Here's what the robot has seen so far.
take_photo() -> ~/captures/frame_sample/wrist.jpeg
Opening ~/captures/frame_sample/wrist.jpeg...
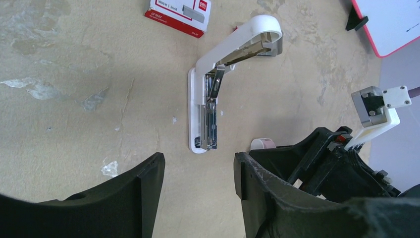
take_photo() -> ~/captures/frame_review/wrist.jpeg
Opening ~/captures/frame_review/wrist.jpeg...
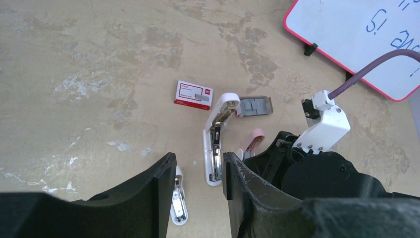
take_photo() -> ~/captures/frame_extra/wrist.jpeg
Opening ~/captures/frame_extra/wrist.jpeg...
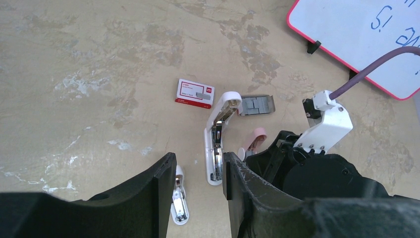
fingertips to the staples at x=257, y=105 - 0.311 m.
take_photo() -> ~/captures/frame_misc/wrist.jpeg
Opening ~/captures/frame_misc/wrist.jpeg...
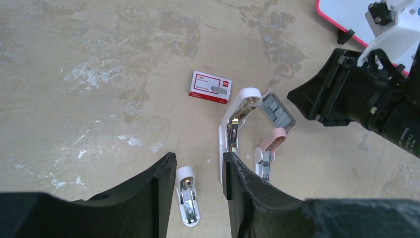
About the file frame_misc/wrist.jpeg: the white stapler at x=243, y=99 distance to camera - 0.270 m.
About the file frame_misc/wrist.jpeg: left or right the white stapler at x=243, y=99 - Right.
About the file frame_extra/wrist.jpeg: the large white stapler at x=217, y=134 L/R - Right.
